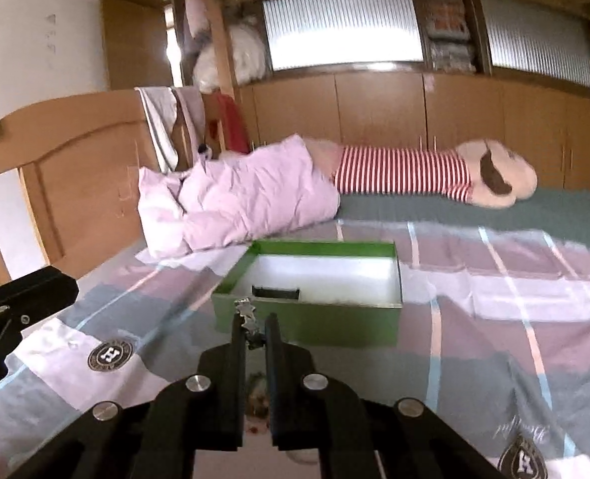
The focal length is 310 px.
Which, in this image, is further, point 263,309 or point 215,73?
point 215,73

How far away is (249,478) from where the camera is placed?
236mm

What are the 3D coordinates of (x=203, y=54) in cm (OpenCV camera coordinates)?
(-41.9, -91.1, 125.6)

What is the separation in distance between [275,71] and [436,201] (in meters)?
0.928

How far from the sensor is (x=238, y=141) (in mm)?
1306

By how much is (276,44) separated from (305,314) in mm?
1324

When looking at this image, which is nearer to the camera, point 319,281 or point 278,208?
point 319,281

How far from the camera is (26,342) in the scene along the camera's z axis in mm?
402

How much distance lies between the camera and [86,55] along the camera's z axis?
1.546 metres

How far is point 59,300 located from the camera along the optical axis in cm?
12.9

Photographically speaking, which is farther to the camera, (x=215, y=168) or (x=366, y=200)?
(x=366, y=200)

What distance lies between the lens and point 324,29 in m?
1.163

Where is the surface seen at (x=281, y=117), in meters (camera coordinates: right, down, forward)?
(-0.052, -0.555, 1.320)

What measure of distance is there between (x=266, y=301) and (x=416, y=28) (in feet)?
4.429

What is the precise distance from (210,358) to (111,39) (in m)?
2.646

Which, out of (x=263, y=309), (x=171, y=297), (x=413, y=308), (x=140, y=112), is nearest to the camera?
(x=263, y=309)

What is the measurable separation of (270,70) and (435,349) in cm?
135.7

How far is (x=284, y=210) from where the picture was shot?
0.788m

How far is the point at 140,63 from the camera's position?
2.047 meters

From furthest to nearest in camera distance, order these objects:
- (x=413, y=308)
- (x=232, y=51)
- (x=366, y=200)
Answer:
(x=232, y=51), (x=366, y=200), (x=413, y=308)

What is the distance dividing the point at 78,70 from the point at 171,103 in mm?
1481

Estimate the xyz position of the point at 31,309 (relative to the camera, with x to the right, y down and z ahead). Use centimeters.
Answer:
(-12.8, 3.5, 10.7)

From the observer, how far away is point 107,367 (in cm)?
37.6
